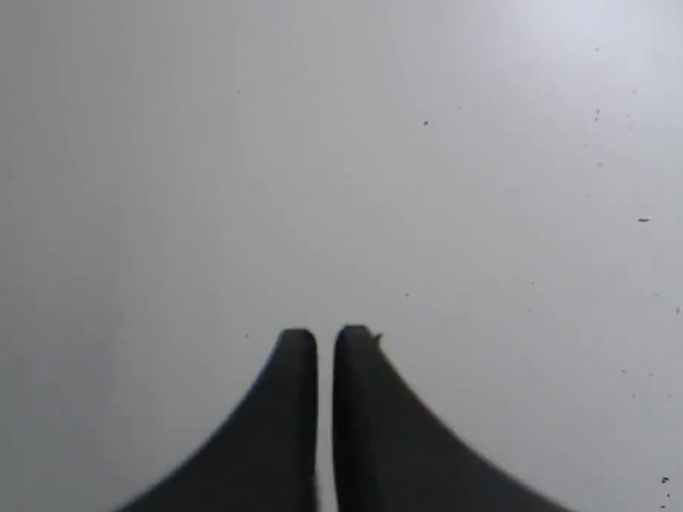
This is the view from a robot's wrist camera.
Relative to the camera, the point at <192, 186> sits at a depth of 0.28 meters.
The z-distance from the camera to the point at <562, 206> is 0.28 meters.
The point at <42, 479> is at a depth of 0.28 meters.
